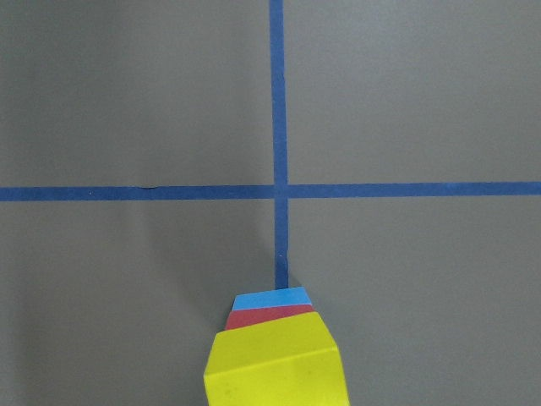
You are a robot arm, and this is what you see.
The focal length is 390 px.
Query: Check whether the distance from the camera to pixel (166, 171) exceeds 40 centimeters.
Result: nope
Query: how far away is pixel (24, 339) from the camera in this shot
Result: approx. 28.1 centimeters
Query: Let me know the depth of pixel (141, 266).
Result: approx. 28.3 centimeters
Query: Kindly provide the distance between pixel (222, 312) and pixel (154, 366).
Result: approx. 6.3 centimeters
